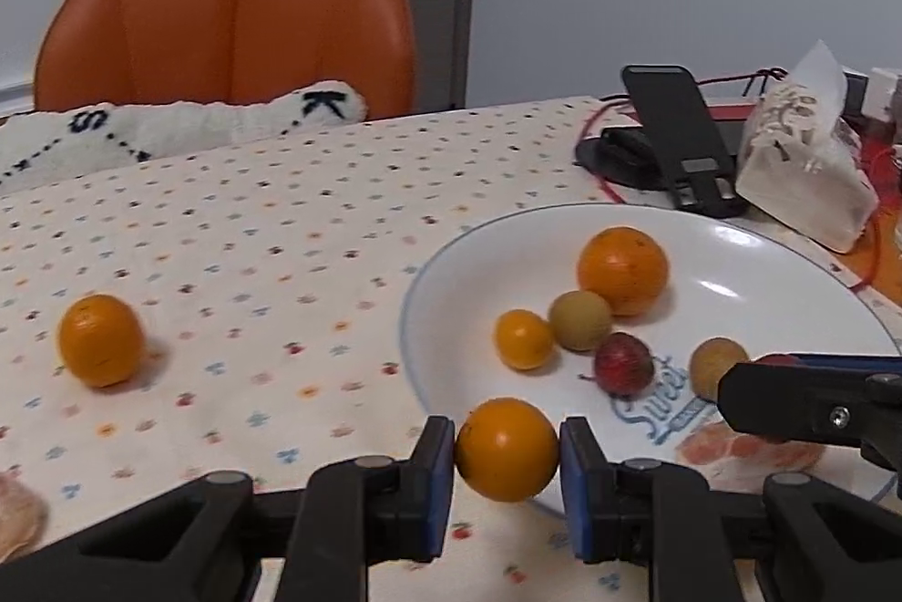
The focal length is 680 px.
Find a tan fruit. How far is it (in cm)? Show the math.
Position in the image: (707, 352)
Edges: (692, 389), (732, 340)
Apparent size = sqrt((732 - 692)^2 + (389 - 340)^2) = 63 px
Physical size: about 2.6 cm
Depth = focal length * physical size / apparent size = 680 * 2.6 / 63 = 28.1 cm
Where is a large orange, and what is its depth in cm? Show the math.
Position in the image: (620, 265)
Edges: (588, 241), (658, 295)
Apparent size = sqrt((658 - 588)^2 + (295 - 241)^2) = 88 px
Physical size: about 4.0 cm
Depth = focal length * physical size / apparent size = 680 * 4.0 / 88 = 30.9 cm
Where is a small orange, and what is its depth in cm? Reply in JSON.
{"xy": [99, 336], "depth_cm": 23.7}
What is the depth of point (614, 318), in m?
0.31
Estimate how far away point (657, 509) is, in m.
0.09
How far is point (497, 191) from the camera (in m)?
0.42
